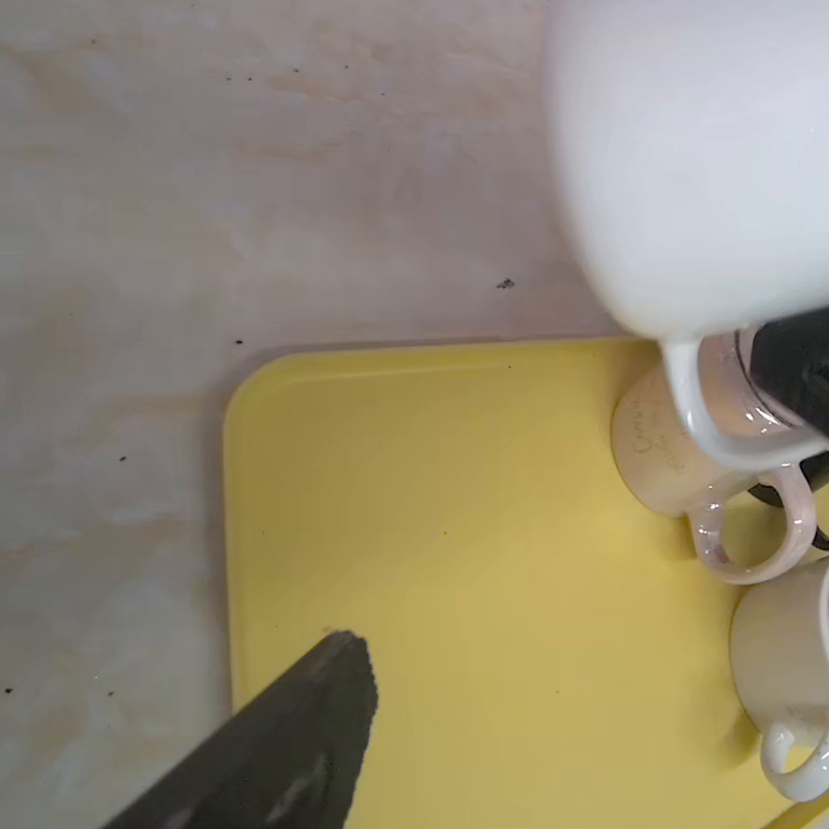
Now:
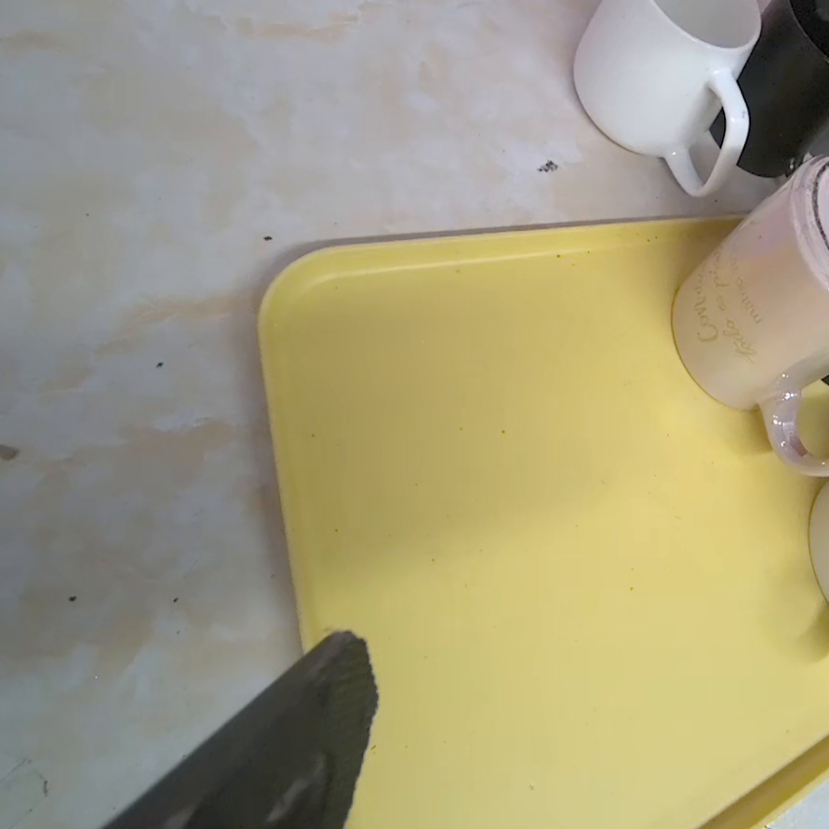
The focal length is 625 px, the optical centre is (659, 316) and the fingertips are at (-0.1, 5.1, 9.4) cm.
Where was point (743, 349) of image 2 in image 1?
[672, 462]
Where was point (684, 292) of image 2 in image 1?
[622, 406]
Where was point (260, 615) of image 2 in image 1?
[191, 711]
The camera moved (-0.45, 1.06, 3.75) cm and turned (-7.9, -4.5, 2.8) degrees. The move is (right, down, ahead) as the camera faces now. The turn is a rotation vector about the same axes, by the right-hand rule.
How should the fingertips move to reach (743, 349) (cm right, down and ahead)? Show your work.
Match in image 1: (672, 462)
Lens distortion: small, but non-square pixels can throw off triangulation
Depth by eye ≈ 30.8 cm
Right of the camera = (x − centre x) × depth / focal length = (743 − 659) × 30.8 / 625 = 4.1 cm
Down from the camera = (y − centre y) × depth / focal length = (349 − 316) × 30.8 / 625 = 1.6 cm
From the fingertips = (right, down, depth) − fingertips = (4.1, 1.6, 30.8) − (-0.1, 5.1, 9.4) = (4.2, -3.5, 21.4) cm
Would closing now pinch that exact spot? no
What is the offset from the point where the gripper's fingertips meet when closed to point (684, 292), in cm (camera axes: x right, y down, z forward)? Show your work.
Match in image 1: (622, 406)
Lens distortion: small, but non-square pixels can throw off triangulation
Depth by eye ≈ 34.8 cm
Right of the camera = (x − centre x) × depth / focal length = (684 − 659) × 34.8 / 625 = 1.4 cm
Down from the camera = (y − centre y) × depth / focal length = (292 − 316) × 34.8 / 625 = -1.3 cm
From the fingertips = (right, down, depth) − fingertips = (1.4, -1.3, 34.8) − (-0.1, 5.1, 9.4) = (1.5, -6.4, 25.4) cm
Would closing now pinch that exact spot? no
